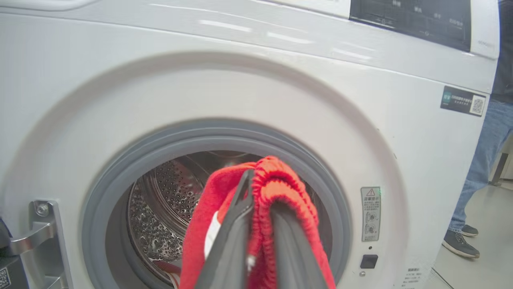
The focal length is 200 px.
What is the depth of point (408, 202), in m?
0.21
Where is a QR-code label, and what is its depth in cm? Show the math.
Pixel: (463, 100)
Edges: (460, 112), (465, 90)
Size in pixels = √((465 - 460)² + (112 - 90)²) = 23 px
Real size ≈ 2.4 cm
Distance = focal length · real size / size in pixels = 200 · 2.4 / 23 = 20.9 cm
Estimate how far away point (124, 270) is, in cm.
23.7
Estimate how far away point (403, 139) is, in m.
0.20
